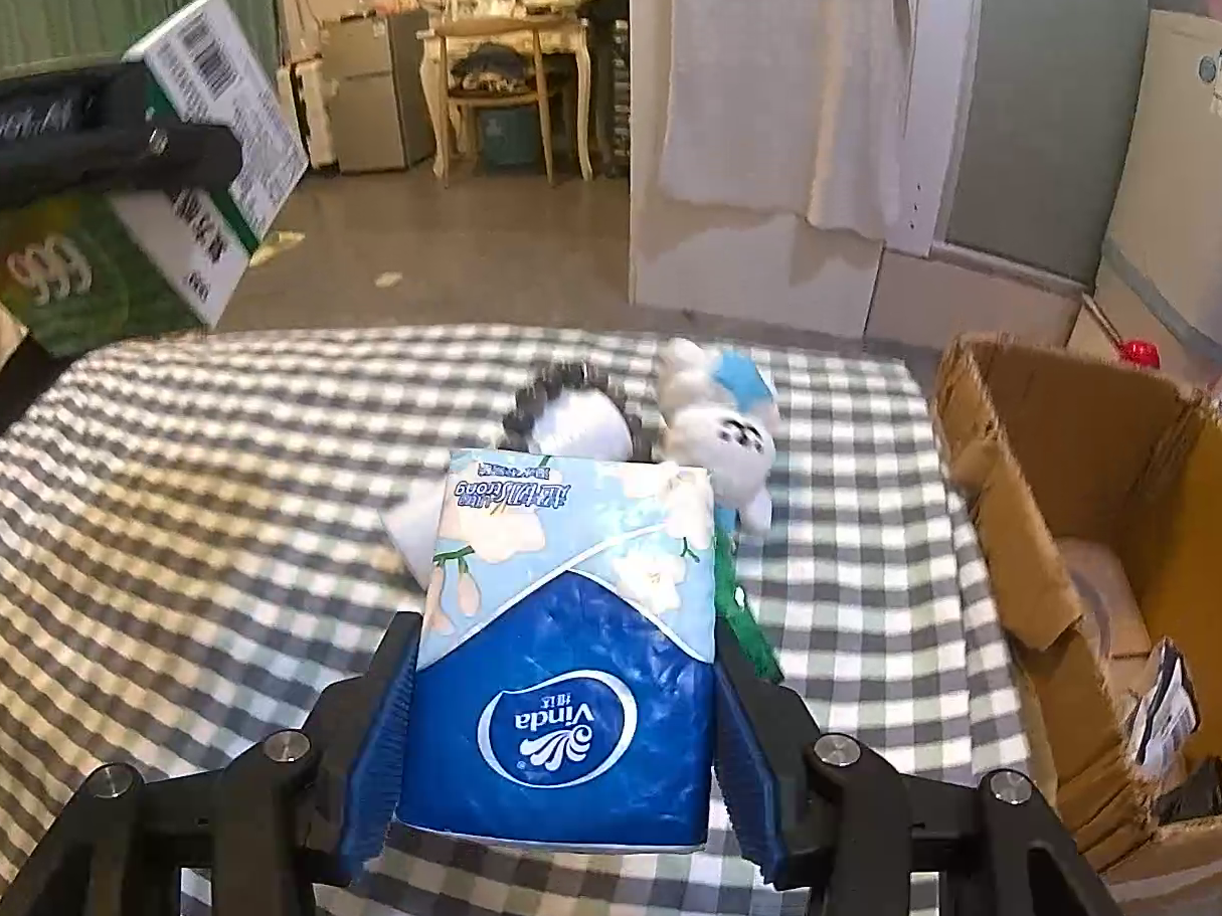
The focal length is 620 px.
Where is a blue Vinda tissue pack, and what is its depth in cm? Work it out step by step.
Pixel: (564, 657)
Opposite edges: (422, 641), (711, 663)
Size in pixels = √((711 - 422)² + (663 - 641)²) = 290 px
Actual size ≈ 4.9 cm
Depth = focal length × actual size / size in pixels = 620 × 4.9 / 290 = 10.5 cm
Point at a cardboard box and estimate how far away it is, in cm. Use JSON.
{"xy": [1062, 443], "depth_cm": 29.7}
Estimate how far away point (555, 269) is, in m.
1.74
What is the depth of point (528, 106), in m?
2.32
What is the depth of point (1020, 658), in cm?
17.7
